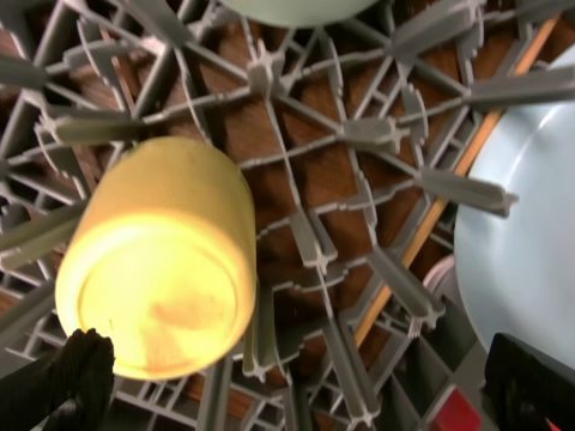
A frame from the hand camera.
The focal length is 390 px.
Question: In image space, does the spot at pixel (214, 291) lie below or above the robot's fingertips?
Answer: The spot at pixel (214, 291) appears above the robot's fingertips in the 2D image.

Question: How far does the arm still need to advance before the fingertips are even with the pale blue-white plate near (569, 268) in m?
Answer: I'd say 0.070m.

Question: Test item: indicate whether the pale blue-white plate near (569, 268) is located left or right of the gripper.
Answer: right

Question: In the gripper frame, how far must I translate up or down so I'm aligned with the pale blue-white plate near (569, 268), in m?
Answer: Move 0.022m down.

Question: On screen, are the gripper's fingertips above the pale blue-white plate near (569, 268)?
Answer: No.

